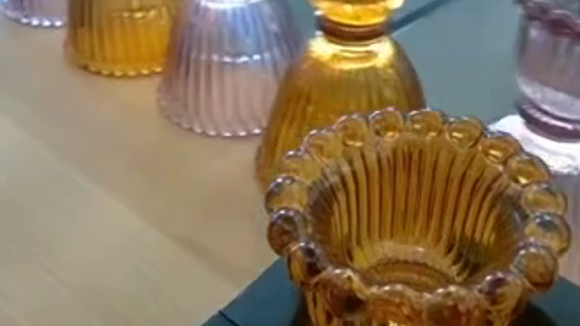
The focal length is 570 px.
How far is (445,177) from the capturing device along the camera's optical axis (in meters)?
0.088

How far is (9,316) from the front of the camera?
6.75 inches

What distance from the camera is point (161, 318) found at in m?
0.169

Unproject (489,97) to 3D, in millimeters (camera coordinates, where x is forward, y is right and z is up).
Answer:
(1996, 718, 235)

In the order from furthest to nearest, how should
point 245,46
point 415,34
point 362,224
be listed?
point 415,34, point 245,46, point 362,224

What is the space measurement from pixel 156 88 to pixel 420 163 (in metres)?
0.194

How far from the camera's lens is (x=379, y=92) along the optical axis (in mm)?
185

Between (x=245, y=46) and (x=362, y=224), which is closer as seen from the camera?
(x=362, y=224)

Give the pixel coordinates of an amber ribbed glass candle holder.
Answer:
[413, 272]

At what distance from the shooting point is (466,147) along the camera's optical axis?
8.5cm

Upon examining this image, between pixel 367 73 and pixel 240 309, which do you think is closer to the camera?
pixel 240 309

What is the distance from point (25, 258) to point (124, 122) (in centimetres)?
7.4

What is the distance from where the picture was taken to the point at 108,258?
0.615 feet

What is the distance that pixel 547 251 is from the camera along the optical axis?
0.236 ft

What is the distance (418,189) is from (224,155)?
0.142m

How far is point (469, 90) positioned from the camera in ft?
6.657

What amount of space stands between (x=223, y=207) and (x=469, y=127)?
13.0cm

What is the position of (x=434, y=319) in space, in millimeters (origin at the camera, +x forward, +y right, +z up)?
(67, 17, -19)
